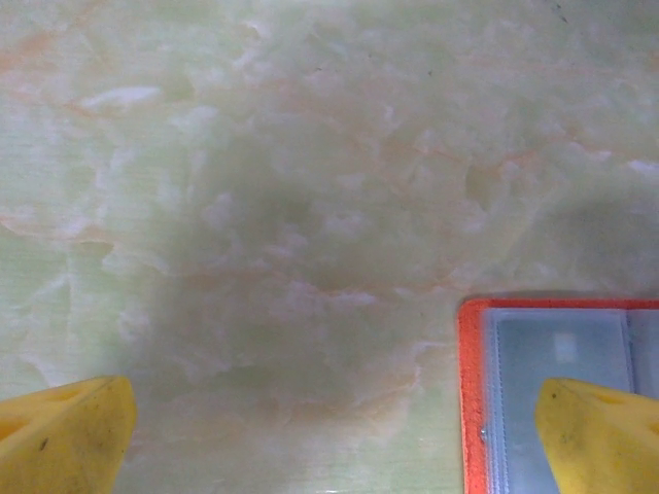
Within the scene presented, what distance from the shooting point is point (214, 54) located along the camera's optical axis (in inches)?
6.77

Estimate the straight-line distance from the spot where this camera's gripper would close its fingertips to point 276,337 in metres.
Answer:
0.064

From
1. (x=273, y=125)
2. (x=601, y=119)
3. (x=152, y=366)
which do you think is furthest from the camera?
(x=601, y=119)

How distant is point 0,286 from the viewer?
146 millimetres

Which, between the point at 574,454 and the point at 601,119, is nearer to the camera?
the point at 574,454

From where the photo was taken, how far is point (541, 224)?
17.7cm

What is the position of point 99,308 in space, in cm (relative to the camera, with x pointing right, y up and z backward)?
(-8.5, -2.3, -14.9)

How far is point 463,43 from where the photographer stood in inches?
7.42

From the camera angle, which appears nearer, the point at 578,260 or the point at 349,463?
the point at 349,463

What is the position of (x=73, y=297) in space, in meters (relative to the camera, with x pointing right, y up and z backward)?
(-0.095, -0.019, -0.148)

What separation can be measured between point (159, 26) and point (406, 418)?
0.191m

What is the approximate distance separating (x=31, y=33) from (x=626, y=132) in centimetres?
26.7

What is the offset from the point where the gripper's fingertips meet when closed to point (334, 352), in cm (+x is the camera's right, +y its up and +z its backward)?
(0.1, -1.1, -6.1)

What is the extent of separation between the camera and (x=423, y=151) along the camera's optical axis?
0.578 ft

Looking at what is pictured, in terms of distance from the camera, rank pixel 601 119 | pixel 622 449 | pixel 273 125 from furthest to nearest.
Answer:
pixel 601 119 → pixel 273 125 → pixel 622 449

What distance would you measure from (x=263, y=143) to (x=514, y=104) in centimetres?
11.7

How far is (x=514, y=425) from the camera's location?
151mm

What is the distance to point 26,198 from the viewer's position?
15.2 centimetres

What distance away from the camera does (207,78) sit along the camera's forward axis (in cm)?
17.0

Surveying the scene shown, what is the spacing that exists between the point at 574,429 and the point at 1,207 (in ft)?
0.634

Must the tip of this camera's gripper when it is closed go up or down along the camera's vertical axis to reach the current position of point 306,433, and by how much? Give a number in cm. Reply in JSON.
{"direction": "down", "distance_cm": 4.0}

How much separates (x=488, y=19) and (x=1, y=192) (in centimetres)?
22.3

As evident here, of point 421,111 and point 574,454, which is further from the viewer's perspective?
point 421,111

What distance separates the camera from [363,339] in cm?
15.9

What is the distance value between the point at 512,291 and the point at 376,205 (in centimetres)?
6.8

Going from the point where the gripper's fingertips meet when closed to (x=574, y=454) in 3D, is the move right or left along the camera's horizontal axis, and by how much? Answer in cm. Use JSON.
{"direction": "right", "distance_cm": 4.8}

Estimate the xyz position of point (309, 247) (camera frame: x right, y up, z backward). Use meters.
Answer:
(-0.008, 0.000, -0.163)
